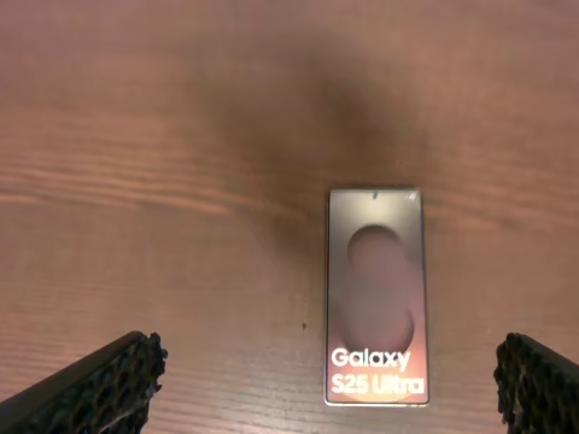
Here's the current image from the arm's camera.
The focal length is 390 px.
### The point at <120, 251> is how far from the camera?
32.4cm.

### Taking depth into account, what's the distance between the point at <77, 357> and the point at <120, 251>?
8.3cm.

### The point at <240, 254> closer than 15cm to the lens?
No.

### How far does the point at <167, 394> lie from the point of view of this shot?
29.6cm.

### The point at <286, 39> — depth?
35.9cm.

### Depth of the point at <92, 300> from the viewer?
31.6cm.

### Depth of the point at <404, 387> from the viewer?
27.4cm.

